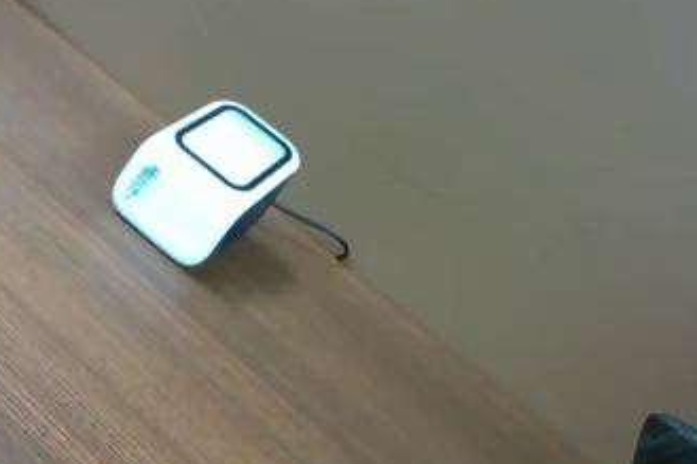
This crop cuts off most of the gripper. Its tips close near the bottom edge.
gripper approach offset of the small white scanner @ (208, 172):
384 millimetres
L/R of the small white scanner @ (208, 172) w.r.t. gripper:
left
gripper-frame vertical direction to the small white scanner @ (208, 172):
down
